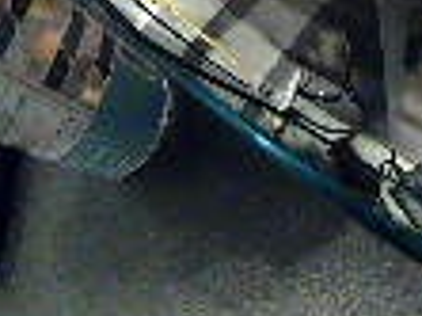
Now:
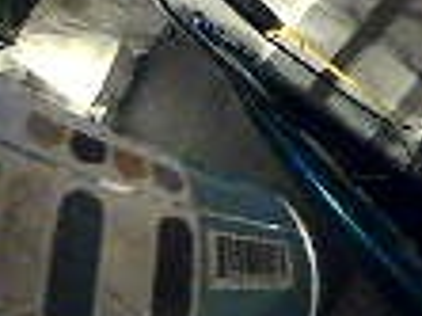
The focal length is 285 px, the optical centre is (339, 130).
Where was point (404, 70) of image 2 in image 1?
[270, 46]
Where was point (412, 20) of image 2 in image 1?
[276, 1]
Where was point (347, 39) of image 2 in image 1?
[216, 14]
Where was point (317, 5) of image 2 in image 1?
out of view
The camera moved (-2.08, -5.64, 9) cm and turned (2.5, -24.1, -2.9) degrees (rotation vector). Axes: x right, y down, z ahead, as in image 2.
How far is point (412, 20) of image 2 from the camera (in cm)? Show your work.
In image 1: (276, 1)
Lens distortion: too large to triangulate
Estimated depth: about 73.2 cm
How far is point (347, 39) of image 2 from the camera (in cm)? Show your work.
In image 1: (216, 14)
Lens distortion: too large to triangulate
Estimated depth: about 63.0 cm
